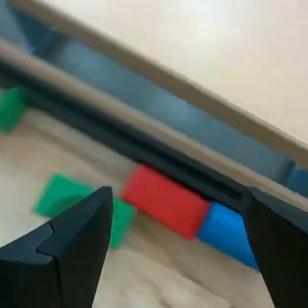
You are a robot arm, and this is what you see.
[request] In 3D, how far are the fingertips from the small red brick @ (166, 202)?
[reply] 100 mm
